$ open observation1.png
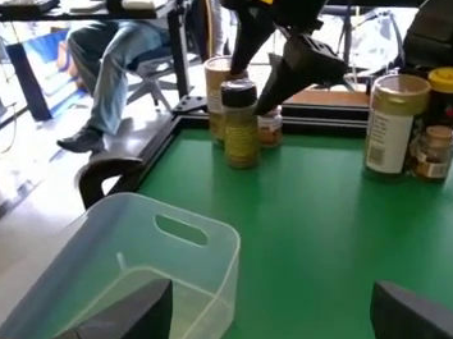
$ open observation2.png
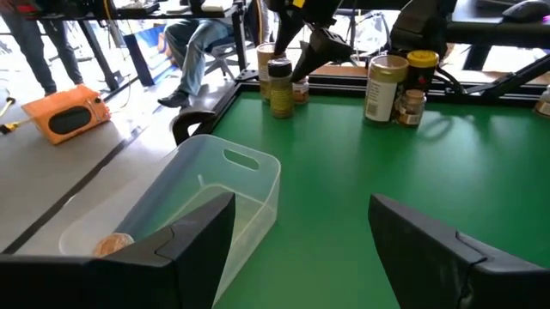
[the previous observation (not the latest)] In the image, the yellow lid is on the right.
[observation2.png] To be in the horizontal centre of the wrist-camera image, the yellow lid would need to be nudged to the left.
